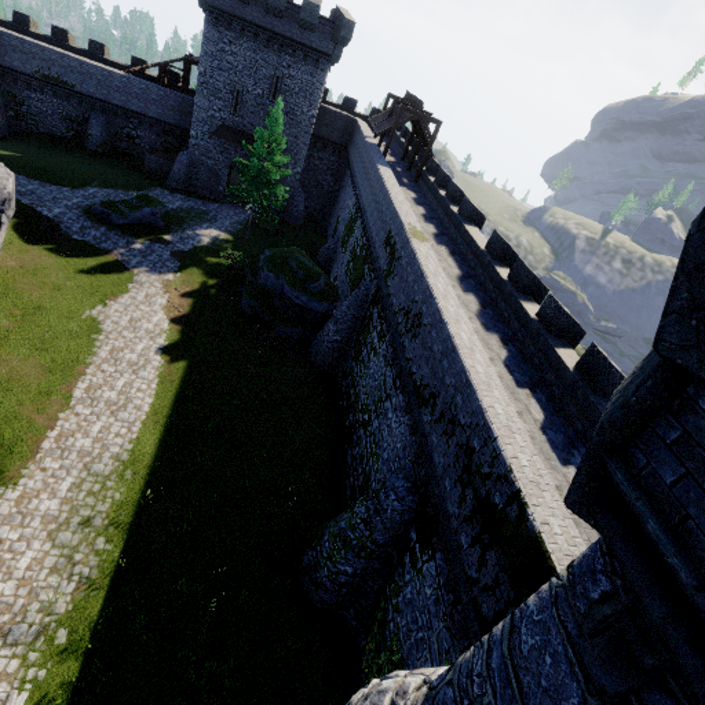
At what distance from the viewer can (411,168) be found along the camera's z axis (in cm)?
3396

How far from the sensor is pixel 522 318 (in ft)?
53.0

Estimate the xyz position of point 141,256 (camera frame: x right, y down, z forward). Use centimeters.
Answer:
(-1381, -627, 2914)

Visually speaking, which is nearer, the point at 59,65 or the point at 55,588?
the point at 55,588

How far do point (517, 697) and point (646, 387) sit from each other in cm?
314

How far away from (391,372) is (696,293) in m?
15.7

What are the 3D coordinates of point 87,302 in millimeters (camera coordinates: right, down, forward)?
(-14115, -2685, 23794)

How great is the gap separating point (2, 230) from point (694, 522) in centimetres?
2566

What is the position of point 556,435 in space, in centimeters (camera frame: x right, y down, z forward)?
(569, 231, 1213)

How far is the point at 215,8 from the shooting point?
1305 inches

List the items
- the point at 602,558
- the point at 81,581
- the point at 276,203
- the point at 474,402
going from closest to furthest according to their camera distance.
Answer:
the point at 602,558, the point at 474,402, the point at 81,581, the point at 276,203

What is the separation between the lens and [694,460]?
2462 millimetres

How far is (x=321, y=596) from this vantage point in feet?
50.1

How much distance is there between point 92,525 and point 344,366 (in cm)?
1430

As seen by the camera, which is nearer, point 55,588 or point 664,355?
point 664,355

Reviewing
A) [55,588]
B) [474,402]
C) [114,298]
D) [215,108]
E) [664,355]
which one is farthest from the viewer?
[215,108]

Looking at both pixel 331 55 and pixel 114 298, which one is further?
pixel 331 55

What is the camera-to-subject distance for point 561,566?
722 cm

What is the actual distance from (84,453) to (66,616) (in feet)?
19.3

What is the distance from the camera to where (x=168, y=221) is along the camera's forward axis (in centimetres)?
3435

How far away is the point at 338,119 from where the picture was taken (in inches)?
1599

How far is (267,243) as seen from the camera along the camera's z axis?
37401 mm

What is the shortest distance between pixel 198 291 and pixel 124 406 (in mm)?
11067
